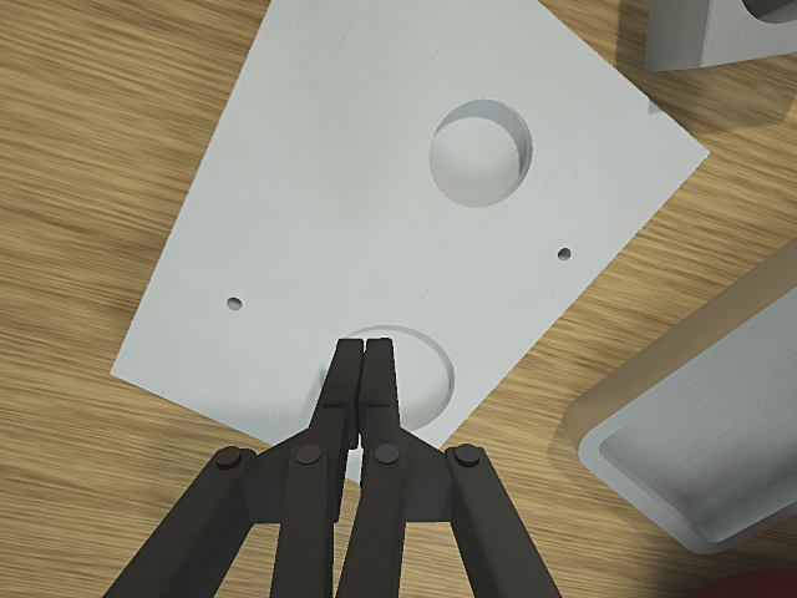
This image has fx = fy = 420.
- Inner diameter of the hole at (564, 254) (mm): 5
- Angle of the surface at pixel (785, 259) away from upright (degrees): 0
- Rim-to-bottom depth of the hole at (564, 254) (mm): 6
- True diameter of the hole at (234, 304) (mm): 5
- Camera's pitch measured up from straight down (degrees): 26
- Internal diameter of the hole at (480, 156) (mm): 31
